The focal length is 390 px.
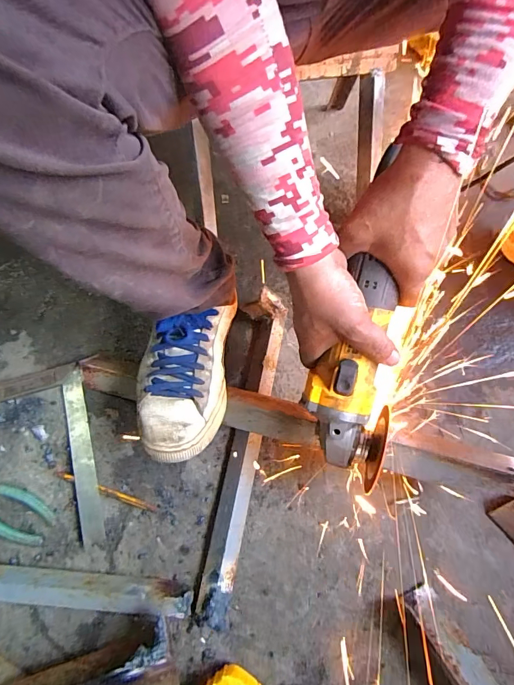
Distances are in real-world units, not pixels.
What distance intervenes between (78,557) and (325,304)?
16.31 inches

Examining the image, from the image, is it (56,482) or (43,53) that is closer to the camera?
(43,53)

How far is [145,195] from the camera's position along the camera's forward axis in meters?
0.269

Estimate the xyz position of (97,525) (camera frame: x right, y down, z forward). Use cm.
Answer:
(-19.2, 22.0, 45.6)

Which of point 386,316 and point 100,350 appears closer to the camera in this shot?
point 386,316

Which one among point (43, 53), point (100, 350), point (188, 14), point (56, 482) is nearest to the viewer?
point (43, 53)

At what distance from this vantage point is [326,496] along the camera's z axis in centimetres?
46.5

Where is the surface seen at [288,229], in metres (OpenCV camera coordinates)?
(0.024, -0.087, 0.310)

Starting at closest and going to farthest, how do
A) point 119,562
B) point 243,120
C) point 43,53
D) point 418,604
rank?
point 43,53
point 243,120
point 418,604
point 119,562

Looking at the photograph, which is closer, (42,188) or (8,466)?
(42,188)

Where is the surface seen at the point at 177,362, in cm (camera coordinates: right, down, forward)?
(-9.2, 2.4, 44.8)

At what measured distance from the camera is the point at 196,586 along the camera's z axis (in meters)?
0.429

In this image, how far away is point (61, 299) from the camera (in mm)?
613

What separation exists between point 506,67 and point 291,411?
1.141 ft

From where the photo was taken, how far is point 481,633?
1.286ft

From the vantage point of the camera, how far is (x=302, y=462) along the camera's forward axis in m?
0.482

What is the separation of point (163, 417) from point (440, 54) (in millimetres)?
379

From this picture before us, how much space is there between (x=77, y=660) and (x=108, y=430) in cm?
25.0

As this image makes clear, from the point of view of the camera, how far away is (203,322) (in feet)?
1.482

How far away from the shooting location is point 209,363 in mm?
450

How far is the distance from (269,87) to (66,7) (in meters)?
0.132

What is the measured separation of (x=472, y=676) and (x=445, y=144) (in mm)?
486

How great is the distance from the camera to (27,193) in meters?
0.201
